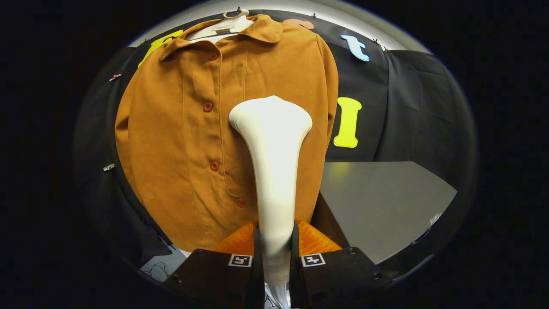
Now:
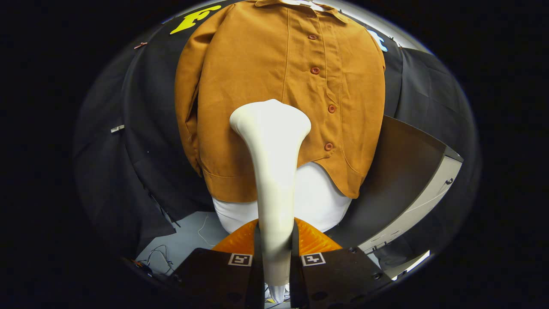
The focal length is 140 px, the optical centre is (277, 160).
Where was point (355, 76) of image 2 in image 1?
hidden
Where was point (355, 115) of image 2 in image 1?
hidden
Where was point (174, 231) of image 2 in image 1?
[170, 252]
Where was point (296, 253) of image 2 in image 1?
on the gripper
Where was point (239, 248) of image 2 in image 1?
on the gripper
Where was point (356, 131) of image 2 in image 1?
hidden
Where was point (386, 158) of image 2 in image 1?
hidden
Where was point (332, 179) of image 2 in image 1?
hidden
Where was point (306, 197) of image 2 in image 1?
hidden
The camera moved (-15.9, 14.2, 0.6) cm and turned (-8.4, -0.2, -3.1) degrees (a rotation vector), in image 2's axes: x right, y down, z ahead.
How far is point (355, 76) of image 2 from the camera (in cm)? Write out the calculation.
Match in image 1: hidden, so can't triangulate
Estimated depth ≈ 18.7 cm
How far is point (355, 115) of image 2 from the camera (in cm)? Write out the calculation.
Match in image 1: hidden, so can't triangulate
Estimated depth ≈ 22.0 cm
